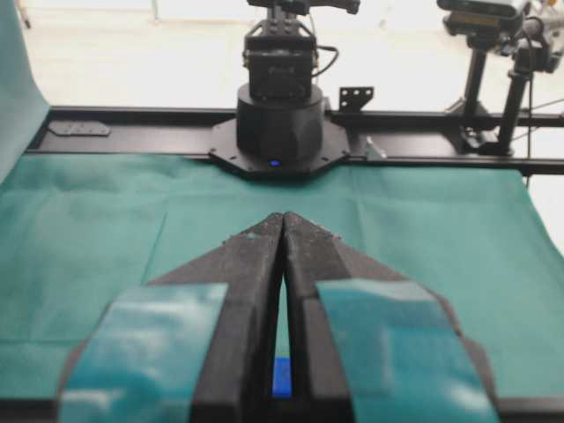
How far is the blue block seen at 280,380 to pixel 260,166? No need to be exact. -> 15 inches
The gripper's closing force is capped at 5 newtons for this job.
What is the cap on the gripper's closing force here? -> The closing force is capped at 5 newtons.
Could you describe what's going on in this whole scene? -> Two dark gripper fingers with teal patches reach out over a work surface covered in green cloth, with a small blue object visible low between them. Behind the cloth, black robot equipment is mounted on a dark metal frame, and the background beyond is pale and bright.
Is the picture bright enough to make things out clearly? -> Yes, the scene is brightly lit, though the image is a little soft and the background is washed out.
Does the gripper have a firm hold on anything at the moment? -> No, its fingertips come together with nothing visibly held between them.
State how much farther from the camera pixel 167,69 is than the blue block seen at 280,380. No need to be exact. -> 108 inches
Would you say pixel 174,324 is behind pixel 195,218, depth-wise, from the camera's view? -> No
